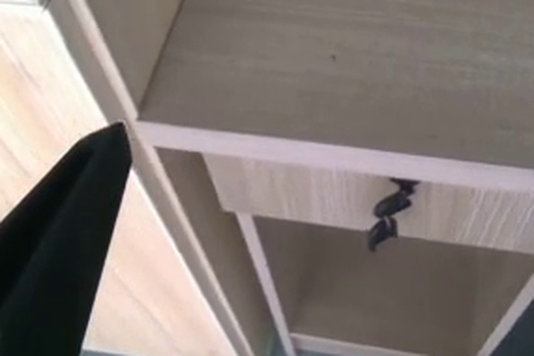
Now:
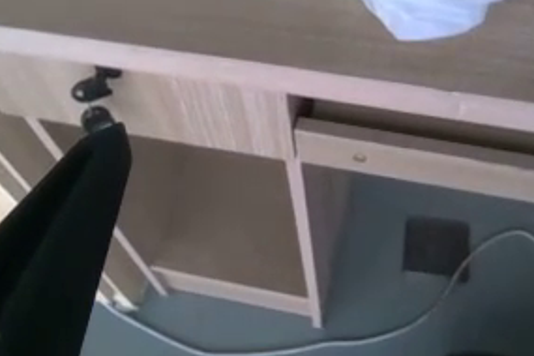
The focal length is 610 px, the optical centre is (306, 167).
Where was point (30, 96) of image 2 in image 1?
[277, 199]
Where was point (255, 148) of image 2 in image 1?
out of view
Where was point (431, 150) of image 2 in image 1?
out of view
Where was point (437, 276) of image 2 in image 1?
out of view
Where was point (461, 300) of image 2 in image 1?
out of view
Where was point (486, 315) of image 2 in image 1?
out of view
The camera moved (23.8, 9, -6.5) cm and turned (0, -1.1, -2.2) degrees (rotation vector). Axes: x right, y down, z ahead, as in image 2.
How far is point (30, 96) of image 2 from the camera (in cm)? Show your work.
In image 1: (277, 199)
Lens distortion: small
Corrected for the turn = (277, 199) rotated by (0, 1.1, 2.2) degrees = (288, 198)
Parallax in x = 288 - 30 = 258 px
Pixels from centre = 288 - 306 = -18 px
Depth = (focal length × move right - pixels from centre × move ahead) / parallax = (610 × 23.8 - (-18) × (-6.5)) / 258 = (14518 - 117) / 258 = 14401 / 258 = 55.8 cm
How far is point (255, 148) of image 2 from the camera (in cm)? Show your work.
In image 1: out of view, so can't triangulate
Depth by eye ≈ 55.3 cm
